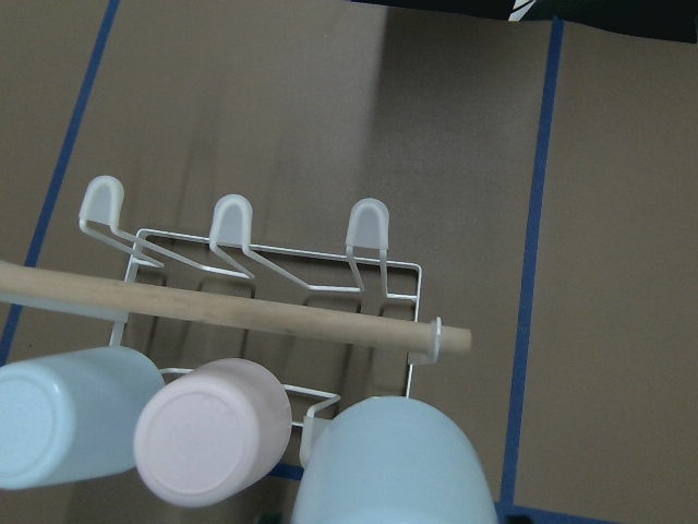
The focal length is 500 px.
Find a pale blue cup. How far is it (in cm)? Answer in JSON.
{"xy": [390, 463], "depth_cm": 14.7}
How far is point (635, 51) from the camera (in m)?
0.437
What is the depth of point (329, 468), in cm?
15.5
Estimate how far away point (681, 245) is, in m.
0.400
